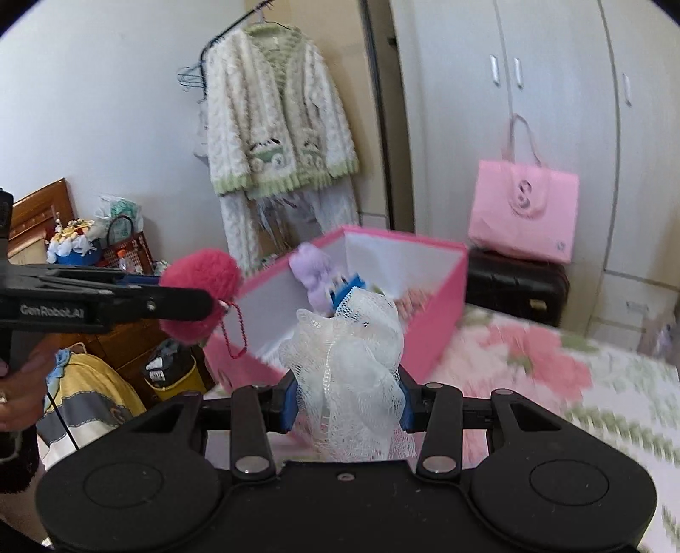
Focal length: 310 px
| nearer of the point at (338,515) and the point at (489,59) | the point at (338,515) |
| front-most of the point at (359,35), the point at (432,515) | the point at (432,515) |
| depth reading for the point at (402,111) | 110 cm |
